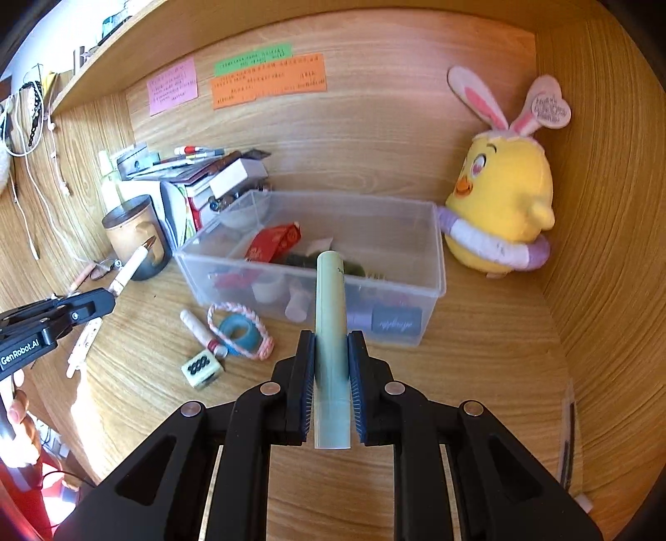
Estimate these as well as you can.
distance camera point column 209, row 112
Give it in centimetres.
The depth is 36.2 centimetres.
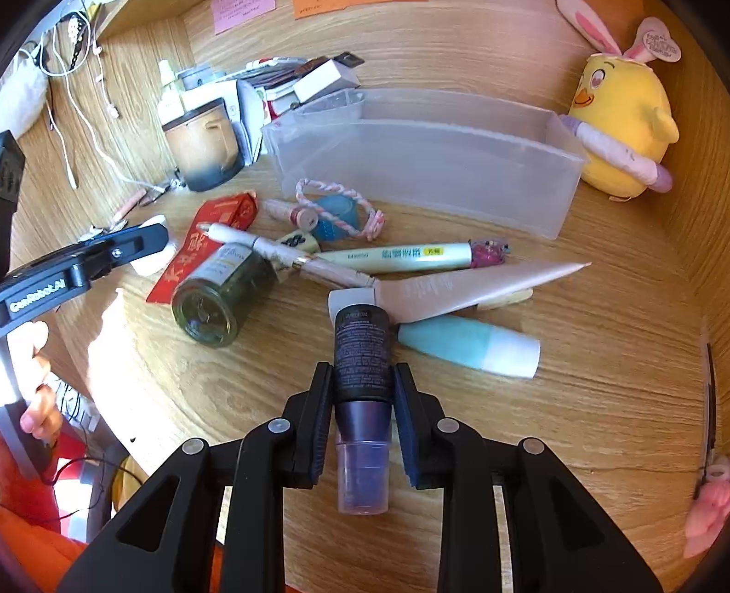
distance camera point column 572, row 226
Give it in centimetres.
The depth is 19.2 centimetres.
